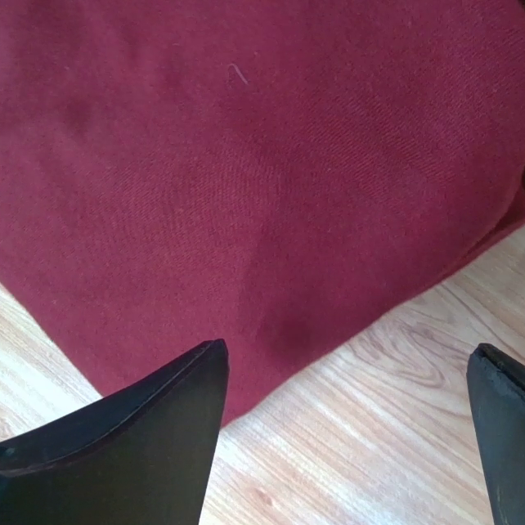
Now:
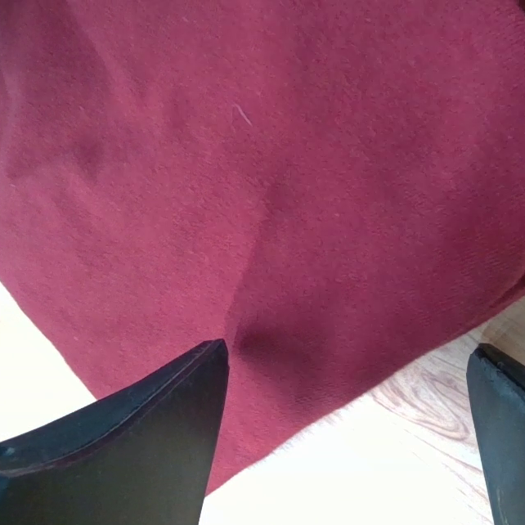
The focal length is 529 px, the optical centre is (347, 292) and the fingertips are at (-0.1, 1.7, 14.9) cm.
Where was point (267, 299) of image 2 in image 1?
[257, 253]
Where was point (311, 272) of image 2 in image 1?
[303, 225]
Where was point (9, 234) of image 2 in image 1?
out of view
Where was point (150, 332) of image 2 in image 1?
[135, 292]
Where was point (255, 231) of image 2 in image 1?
[247, 187]
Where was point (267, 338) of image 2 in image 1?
[258, 293]
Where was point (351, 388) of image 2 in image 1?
[339, 334]
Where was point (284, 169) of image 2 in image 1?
[279, 127]
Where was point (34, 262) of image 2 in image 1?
[13, 223]
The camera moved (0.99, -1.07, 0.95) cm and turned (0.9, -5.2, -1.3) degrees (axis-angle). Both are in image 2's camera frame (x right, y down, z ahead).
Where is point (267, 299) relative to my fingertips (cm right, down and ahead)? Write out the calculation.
Match in image 1: (257, 253)
Lens distortion: small
Without the rotation = (257, 253) rotated by (-0.9, 5.2, 1.3) degrees = (307, 260)
Disparity in x = 307 - 267 = 40 px
Pixels from centre = 307 - 347 = -40 px
Depth = (focal length * move right - pixels from centre * move ahead) / disparity = (529 * 0.99 - (-40) * 0.95) / 40 = (523.71 - (-38)) / 40 = 561.71 / 40 = 14.0 cm
Right of the camera = (x - centre x) * depth / focal length = (267 - 347) * 14.0 / 529 = -2.1 cm
Down from the camera = (y - centre y) * depth / focal length = (299 - 292) * 14.0 / 529 = 0.2 cm
Offset = (right, down, depth) - fingertips = (-2.1, 0.2, 14.0) - (-0.1, 1.7, 14.9) = (-2.0, -1.5, -0.9) cm
Would closing now pinch that exact spot? maybe
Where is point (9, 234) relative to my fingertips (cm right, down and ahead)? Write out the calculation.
Match in image 1: out of view, so can't triangulate
Estimated depth ≈ 18.5 cm
Right of the camera = (x - centre x) * depth / focal length = (9 - 347) * 18.5 / 529 = -11.8 cm
Down from the camera = (y - centre y) * depth / focal length = (234 - 292) * 18.5 / 529 = -2.0 cm
Offset = (right, down, depth) - fingertips = (-11.8, -2.0, 18.5) - (-0.1, 1.7, 14.9) = (-11.7, -3.7, 3.6) cm
Would closing now pinch that exact spot? no
